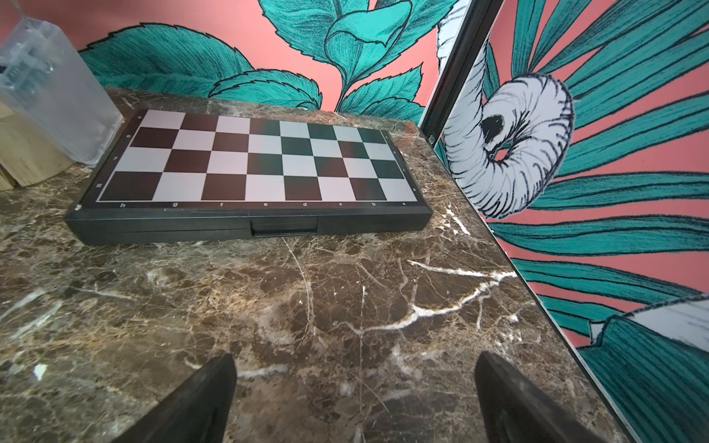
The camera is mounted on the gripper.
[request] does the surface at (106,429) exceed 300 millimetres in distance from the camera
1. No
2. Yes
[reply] 1. No
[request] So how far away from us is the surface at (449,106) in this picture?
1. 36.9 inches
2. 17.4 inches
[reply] 2. 17.4 inches
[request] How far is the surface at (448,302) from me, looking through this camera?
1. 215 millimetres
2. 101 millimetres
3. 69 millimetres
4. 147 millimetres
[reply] 1. 215 millimetres
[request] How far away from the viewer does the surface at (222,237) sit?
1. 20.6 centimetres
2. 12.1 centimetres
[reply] 1. 20.6 centimetres
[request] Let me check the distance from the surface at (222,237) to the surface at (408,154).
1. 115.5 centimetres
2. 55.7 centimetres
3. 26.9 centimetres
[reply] 3. 26.9 centimetres
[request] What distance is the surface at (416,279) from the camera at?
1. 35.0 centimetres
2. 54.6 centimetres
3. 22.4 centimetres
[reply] 3. 22.4 centimetres
